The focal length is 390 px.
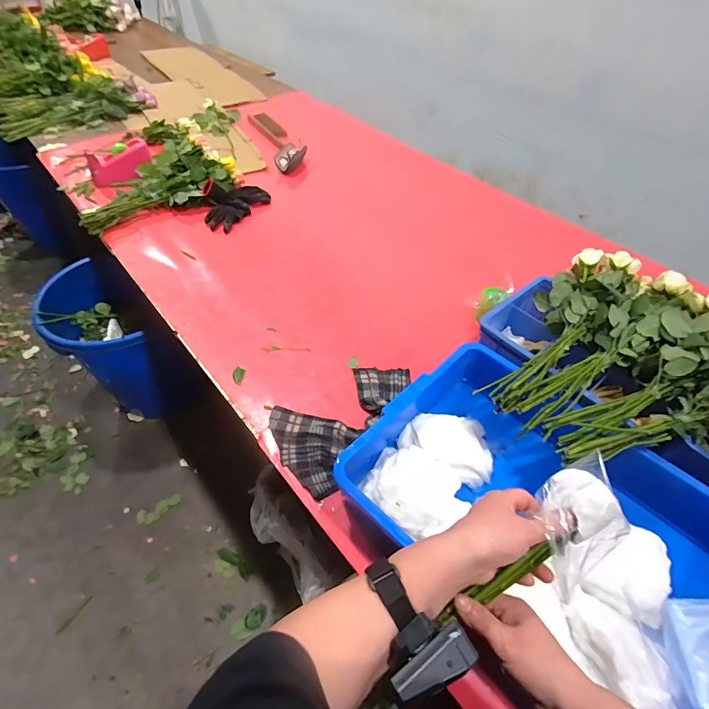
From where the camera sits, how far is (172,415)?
1.61 metres

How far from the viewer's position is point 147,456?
1540 mm

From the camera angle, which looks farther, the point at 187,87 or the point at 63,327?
the point at 187,87

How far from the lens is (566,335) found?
73.4 centimetres

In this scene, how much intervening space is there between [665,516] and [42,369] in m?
2.35

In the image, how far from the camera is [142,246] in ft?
3.80

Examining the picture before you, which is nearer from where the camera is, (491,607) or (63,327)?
(491,607)

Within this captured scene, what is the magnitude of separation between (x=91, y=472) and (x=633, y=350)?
5.821 feet

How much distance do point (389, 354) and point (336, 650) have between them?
0.69 meters

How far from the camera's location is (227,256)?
1167 mm

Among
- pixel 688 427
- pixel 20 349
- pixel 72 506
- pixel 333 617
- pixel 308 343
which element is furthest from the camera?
pixel 20 349

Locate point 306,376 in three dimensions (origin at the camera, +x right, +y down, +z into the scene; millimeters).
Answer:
(-108, 50, 877)

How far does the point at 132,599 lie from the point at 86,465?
56.3cm

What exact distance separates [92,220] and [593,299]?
1.37 metres

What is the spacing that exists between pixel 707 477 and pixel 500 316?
0.46 meters

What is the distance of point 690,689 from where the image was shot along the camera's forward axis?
514 mm

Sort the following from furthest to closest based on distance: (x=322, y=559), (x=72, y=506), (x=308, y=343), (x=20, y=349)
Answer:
1. (x=20, y=349)
2. (x=72, y=506)
3. (x=308, y=343)
4. (x=322, y=559)

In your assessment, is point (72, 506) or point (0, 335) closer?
point (72, 506)

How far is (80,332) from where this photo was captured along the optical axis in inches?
58.76

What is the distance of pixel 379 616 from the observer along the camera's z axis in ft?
1.03

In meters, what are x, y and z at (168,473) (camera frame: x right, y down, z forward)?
(-0.724, 0.462, 1.512)

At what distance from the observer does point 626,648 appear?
0.50 meters

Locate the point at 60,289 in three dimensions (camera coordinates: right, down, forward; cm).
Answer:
(-107.5, -23.7, 141.9)
